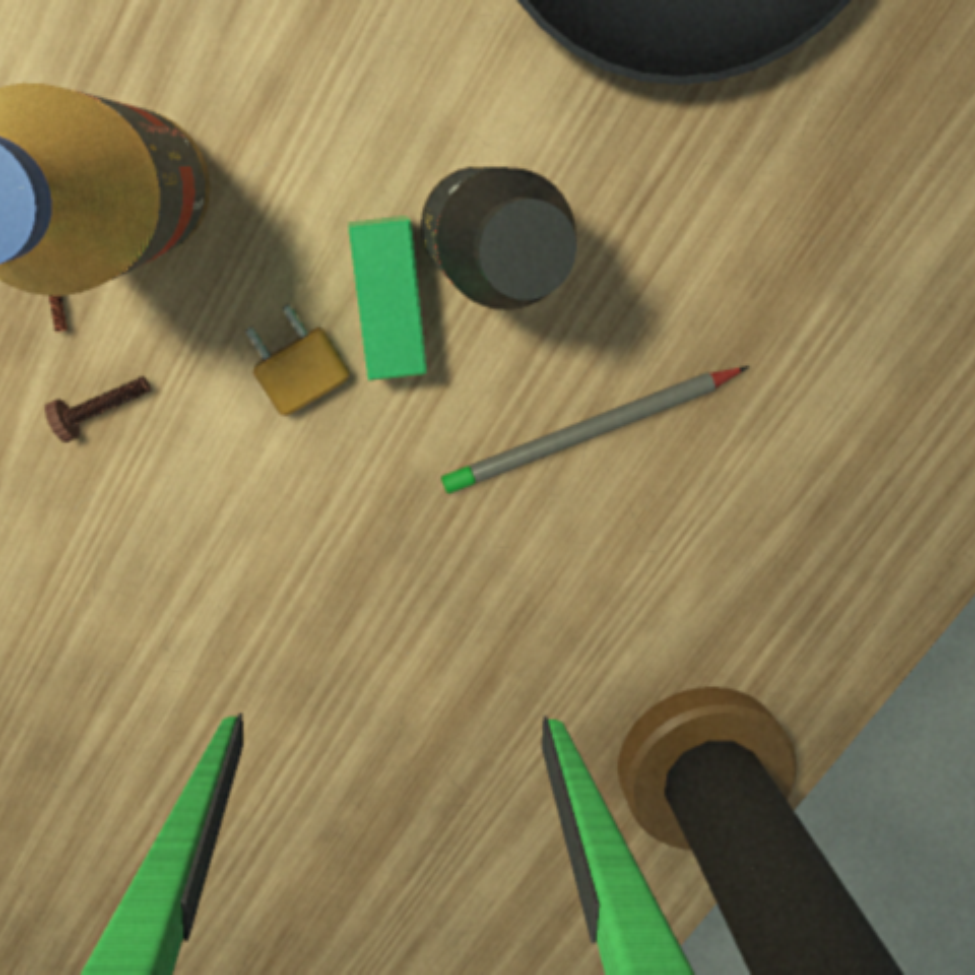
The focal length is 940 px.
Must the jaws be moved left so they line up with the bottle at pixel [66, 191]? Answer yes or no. yes
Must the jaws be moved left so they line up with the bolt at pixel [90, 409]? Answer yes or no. yes
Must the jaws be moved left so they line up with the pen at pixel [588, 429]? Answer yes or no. no
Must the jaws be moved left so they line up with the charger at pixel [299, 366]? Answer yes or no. yes
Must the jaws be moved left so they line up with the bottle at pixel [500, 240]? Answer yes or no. no
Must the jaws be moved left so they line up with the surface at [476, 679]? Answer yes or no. no
